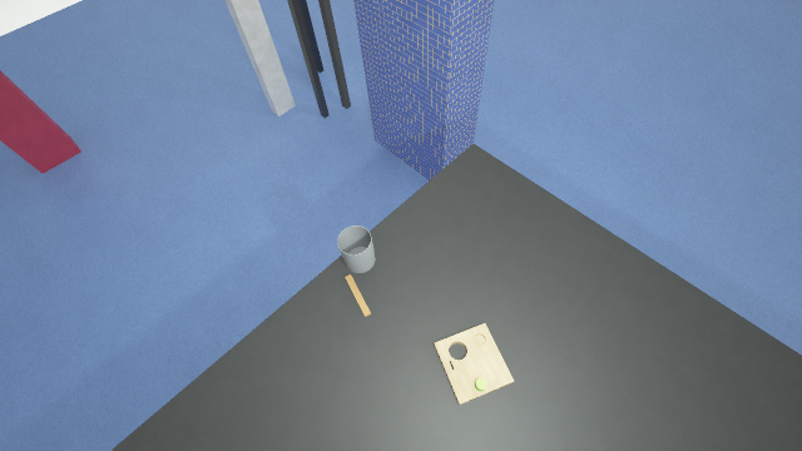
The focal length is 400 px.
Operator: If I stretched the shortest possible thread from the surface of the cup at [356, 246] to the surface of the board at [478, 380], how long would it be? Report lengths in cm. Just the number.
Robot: 24.7
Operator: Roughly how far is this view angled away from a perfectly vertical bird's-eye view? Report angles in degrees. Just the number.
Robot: 32
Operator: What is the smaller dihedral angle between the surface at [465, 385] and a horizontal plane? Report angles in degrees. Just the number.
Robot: 0
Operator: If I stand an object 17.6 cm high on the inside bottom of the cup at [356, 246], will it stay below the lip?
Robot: No
